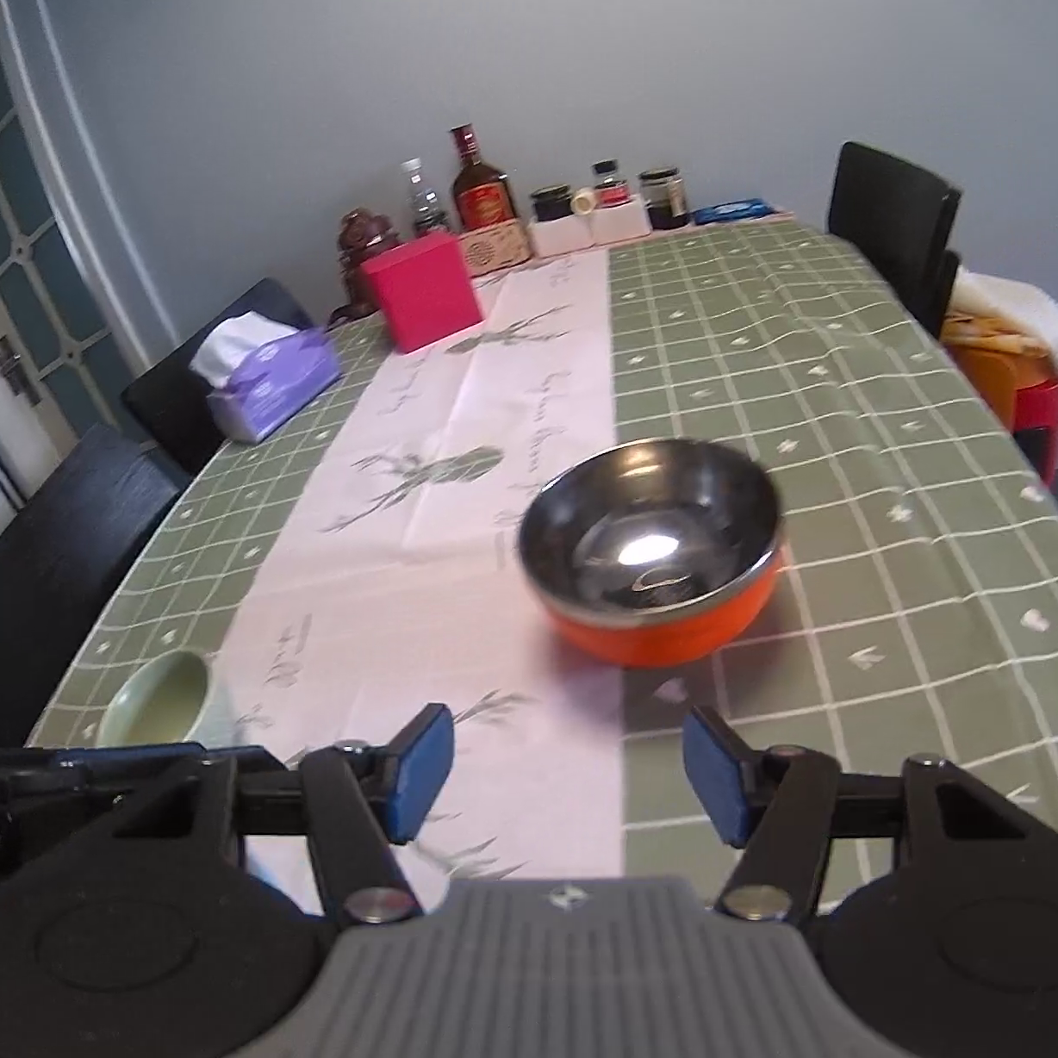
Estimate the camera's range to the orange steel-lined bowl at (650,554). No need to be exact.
0.33 m
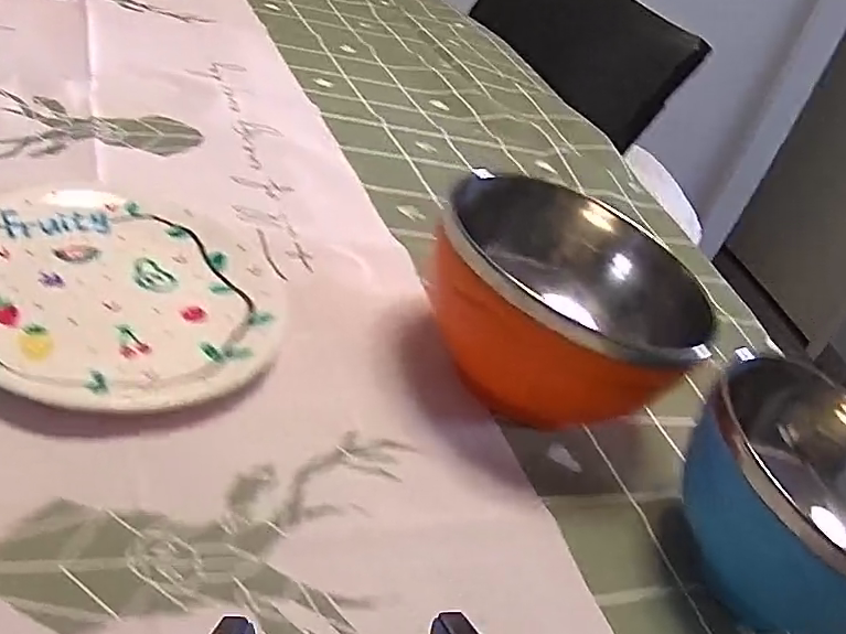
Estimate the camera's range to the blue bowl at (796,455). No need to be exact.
0.33 m
